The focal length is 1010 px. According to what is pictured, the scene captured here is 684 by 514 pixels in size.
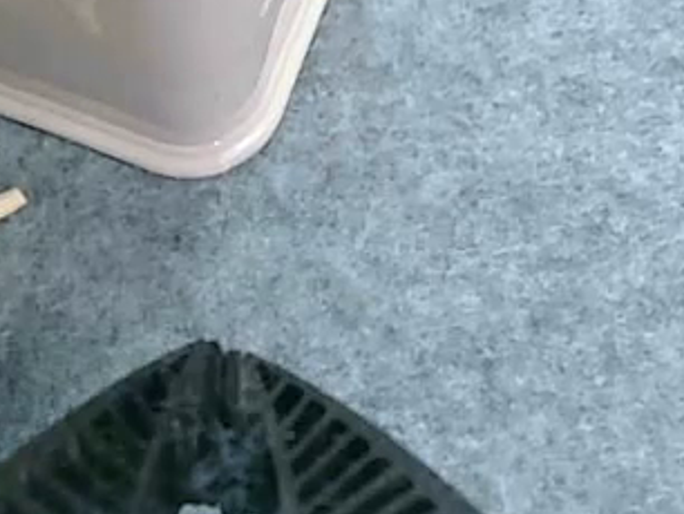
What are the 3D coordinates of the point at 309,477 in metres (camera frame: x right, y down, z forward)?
(-0.003, 0.022, 0.107)

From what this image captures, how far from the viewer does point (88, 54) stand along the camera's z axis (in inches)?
5.85

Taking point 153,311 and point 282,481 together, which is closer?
point 282,481

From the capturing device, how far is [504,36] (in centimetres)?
19.4

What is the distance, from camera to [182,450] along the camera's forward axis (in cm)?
11.2

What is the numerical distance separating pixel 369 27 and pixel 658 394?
8.3cm

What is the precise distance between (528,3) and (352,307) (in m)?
0.070

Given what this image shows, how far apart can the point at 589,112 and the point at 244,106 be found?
6.5 cm

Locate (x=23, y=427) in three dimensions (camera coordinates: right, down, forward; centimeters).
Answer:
(-5.3, 2.8, 16.8)

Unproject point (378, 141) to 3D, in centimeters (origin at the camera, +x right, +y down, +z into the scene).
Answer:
(0.7, -2.1, 18.7)

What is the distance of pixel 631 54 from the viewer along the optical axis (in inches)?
7.71

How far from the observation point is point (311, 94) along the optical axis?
0.616 feet

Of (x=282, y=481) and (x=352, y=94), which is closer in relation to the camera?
(x=282, y=481)

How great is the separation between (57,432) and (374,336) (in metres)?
0.079

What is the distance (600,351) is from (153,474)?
9.8cm

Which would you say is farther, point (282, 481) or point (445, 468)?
point (445, 468)

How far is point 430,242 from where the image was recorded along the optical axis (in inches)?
7.17

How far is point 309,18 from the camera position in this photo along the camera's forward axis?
0.188m

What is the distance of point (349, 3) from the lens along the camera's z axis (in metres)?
0.194

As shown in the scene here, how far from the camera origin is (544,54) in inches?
7.65
